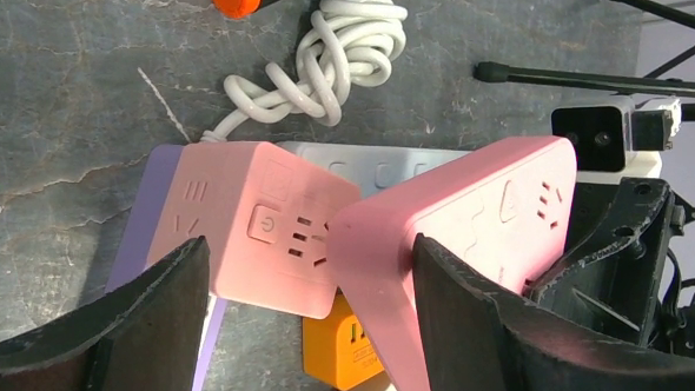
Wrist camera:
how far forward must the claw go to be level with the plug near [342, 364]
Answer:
3 centimeters
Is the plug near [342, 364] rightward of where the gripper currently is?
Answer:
Yes
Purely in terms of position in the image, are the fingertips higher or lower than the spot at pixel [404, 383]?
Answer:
Higher
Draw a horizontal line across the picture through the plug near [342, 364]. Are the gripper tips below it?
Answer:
No
